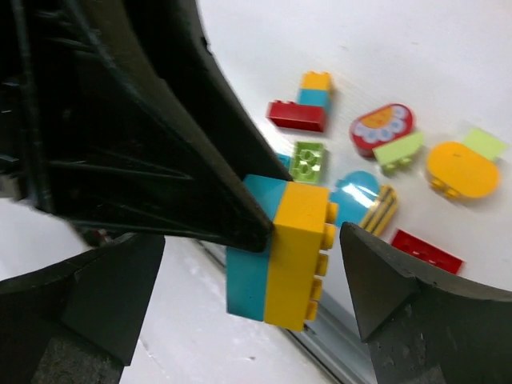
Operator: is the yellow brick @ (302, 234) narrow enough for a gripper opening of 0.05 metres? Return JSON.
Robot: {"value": true}
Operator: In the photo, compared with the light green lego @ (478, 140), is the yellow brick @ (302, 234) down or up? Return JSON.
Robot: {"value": "down"}
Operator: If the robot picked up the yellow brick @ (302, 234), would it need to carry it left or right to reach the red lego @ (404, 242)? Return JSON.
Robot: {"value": "right"}
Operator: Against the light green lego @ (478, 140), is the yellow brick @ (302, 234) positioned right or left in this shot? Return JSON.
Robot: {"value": "left"}
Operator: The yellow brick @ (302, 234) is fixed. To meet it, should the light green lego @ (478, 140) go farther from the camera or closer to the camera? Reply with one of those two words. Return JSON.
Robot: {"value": "closer"}
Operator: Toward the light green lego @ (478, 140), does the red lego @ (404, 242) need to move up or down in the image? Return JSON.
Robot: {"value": "up"}
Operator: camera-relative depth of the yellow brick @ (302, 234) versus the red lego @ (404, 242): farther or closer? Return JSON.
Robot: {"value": "closer"}
